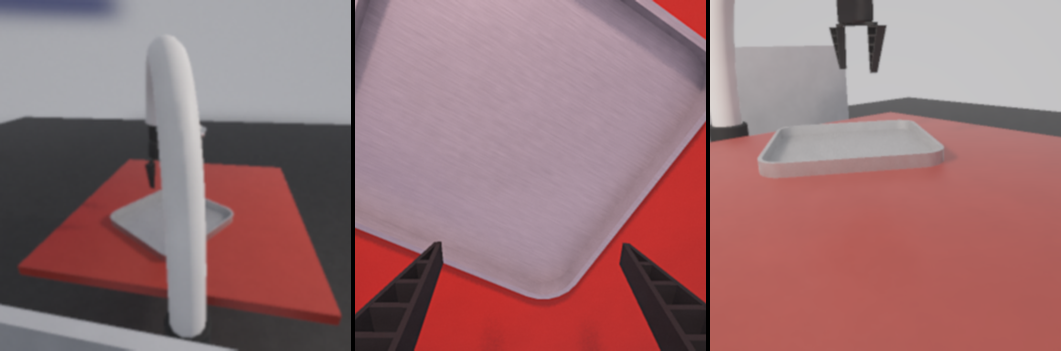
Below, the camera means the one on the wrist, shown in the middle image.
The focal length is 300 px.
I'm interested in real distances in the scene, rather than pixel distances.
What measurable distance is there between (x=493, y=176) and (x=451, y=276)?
0.452 ft

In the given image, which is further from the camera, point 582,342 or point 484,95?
point 582,342

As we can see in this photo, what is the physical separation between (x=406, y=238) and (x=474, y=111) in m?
0.147

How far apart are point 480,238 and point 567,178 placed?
11.4 cm

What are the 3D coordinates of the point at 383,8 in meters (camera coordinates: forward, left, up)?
(0.232, 0.117, 0.134)

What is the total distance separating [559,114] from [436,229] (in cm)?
17.5

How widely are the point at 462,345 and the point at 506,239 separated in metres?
0.179

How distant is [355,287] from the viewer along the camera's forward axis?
0.338 m

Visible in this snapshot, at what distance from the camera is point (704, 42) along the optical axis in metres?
0.248

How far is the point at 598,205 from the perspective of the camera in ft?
1.054

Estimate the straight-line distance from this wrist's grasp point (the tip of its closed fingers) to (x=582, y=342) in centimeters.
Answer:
30.6

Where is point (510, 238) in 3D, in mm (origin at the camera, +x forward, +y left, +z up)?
(327, 23, -69)

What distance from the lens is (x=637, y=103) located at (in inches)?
11.12

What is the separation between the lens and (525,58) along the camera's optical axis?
0.257 meters

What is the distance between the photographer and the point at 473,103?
268 mm

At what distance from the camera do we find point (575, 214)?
1.060 feet

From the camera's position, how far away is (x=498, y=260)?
0.338 m

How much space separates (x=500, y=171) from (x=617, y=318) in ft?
0.843

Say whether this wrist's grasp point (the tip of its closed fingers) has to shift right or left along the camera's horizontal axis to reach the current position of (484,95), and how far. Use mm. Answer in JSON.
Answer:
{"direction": "left", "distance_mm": 42}

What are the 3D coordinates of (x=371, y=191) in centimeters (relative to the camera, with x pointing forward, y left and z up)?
(29.1, 15.9, -1.6)

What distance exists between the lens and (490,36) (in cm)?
24.8
